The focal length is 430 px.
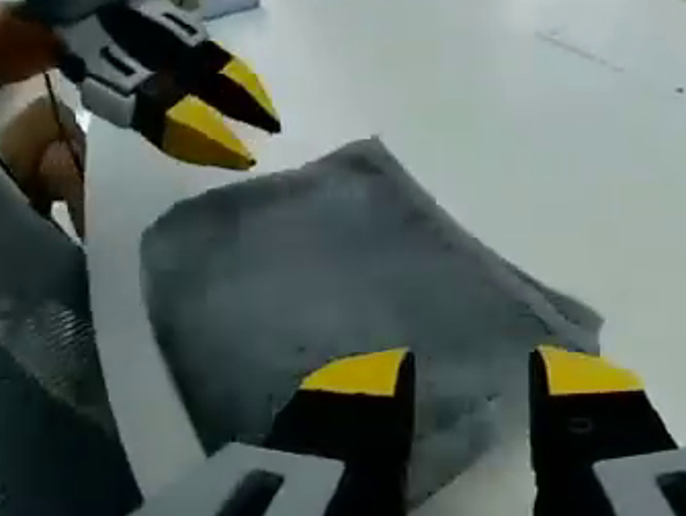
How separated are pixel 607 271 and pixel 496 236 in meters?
0.071

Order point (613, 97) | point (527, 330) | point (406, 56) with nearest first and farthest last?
point (527, 330)
point (613, 97)
point (406, 56)

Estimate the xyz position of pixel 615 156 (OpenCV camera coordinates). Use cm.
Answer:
(21.4, -7.4, 28.6)

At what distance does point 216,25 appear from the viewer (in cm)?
60.8

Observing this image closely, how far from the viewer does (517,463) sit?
0.540 feet

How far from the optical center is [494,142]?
317 mm

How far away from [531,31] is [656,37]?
0.705 feet

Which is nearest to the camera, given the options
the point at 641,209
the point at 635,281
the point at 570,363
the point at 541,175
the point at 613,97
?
the point at 570,363

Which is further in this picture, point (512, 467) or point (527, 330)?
point (527, 330)

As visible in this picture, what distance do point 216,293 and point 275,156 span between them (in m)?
0.146

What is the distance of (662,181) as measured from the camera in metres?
0.260

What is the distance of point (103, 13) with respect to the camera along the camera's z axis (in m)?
0.192

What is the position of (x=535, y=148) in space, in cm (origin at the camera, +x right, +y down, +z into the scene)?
(15.0, -8.4, 30.7)

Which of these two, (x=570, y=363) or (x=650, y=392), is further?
(x=650, y=392)

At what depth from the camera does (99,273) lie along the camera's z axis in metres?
0.276

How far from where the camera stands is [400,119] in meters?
0.355

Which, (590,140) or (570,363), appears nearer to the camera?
(570,363)

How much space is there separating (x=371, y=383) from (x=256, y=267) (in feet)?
0.488

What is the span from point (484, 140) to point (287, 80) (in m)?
0.225

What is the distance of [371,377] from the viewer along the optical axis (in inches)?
4.02

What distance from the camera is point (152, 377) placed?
22.0 centimetres

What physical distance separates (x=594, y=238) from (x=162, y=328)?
0.867 ft

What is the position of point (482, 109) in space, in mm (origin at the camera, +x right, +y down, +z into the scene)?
(122, -131, 353)
